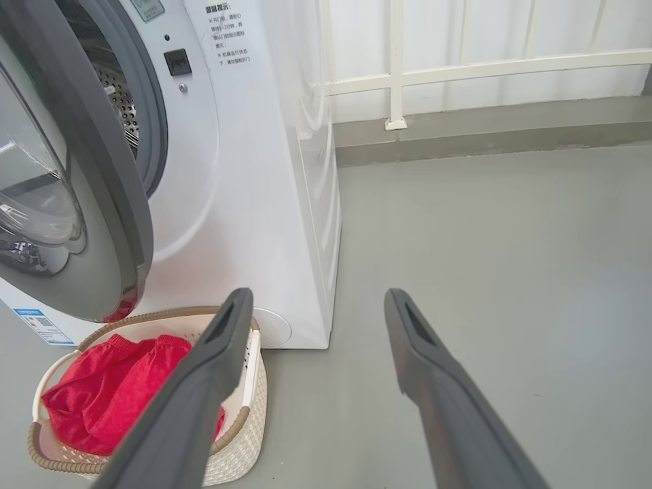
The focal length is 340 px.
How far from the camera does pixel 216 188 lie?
404 millimetres

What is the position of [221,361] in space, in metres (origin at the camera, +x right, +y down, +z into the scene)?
(-0.025, 0.028, 0.077)

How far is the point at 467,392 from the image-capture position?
0.07 metres

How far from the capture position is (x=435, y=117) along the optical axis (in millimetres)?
1324

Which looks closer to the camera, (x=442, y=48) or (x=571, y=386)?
(x=571, y=386)

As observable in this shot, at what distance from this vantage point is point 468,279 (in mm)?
722

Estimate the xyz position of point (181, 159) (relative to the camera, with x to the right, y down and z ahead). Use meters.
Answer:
(-0.177, -0.103, 0.405)

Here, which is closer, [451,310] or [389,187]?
[451,310]

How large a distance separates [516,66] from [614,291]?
854 millimetres

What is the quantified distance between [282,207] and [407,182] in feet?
2.52

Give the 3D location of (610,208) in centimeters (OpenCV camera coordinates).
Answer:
(70.7, -9.0, 86.2)

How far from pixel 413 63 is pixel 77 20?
1115 millimetres

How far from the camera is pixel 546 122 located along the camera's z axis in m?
1.15

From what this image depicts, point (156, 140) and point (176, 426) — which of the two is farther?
point (156, 140)

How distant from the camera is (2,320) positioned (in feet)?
2.61

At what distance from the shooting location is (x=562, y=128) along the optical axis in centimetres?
111.4

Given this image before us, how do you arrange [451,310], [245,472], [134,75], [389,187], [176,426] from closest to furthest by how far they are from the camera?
[176,426], [134,75], [245,472], [451,310], [389,187]

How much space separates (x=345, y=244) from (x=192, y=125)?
547 mm

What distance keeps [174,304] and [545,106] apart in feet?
4.61

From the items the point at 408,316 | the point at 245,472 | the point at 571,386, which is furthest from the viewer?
the point at 571,386

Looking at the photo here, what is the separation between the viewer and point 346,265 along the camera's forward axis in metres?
0.80

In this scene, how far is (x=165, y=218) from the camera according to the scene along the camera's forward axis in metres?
0.46

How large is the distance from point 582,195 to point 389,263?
0.58 metres
